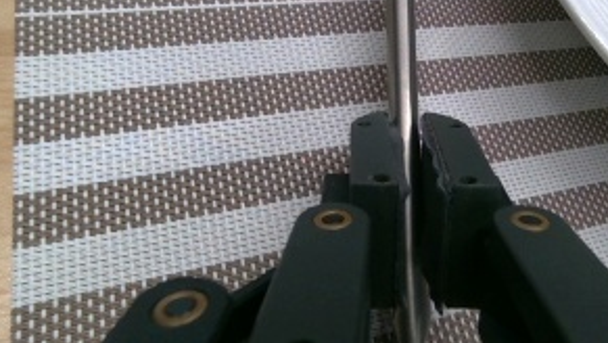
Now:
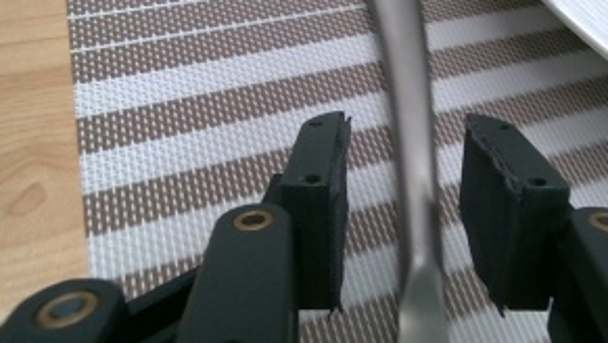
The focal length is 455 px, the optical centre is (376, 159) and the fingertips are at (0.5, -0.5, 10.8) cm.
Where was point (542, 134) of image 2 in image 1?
[546, 164]
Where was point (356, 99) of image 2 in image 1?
[349, 107]
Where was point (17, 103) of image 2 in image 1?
out of view
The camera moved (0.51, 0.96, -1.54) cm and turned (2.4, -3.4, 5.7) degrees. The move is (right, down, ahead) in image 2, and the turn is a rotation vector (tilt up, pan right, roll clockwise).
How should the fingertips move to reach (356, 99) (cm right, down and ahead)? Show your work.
Match in image 1: (349, 107)
Lens distortion: small
Corrected for the turn = (349, 107) rotated by (-2.4, 3.4, -5.7) degrees = (372, 128)
Shift in y = 128 - 99 = 29 px
Pixels from centre = 128 - 159 = -31 px
Depth = (focal length * move down - pixels from centre * move ahead) / shift = (455 * 0.96 - (-31) * (-1.54)) / 29 = (436.8 - 47.74) / 29 = 389.06 / 29 = 13.4 cm
Right of the camera = (x - centre x) * depth / focal length = (356 - 376) * 13.4 / 455 = -0.6 cm
Down from the camera = (y - centre y) * depth / focal length = (99 - 159) * 13.4 / 455 = -1.8 cm
Offset = (right, down, depth) - fingertips = (-0.6, -1.8, 13.4) - (0.5, -0.5, 10.8) = (-1.1, -1.3, 2.6) cm
Between the fingers? no
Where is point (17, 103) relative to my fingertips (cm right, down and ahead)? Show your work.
Match in image 1: out of view, so can't triangulate
Depth by eye: about 12.1 cm
Right of the camera = (x - centre x) * depth / focal length = (17 - 376) * 12.1 / 455 = -9.5 cm
Down from the camera = (y - centre y) * depth / focal length = (103 - 159) * 12.1 / 455 = -1.5 cm
Offset = (right, down, depth) - fingertips = (-9.5, -1.5, 12.1) - (0.5, -0.5, 10.8) = (-10.0, -1.0, 1.3) cm
Between the fingers? no
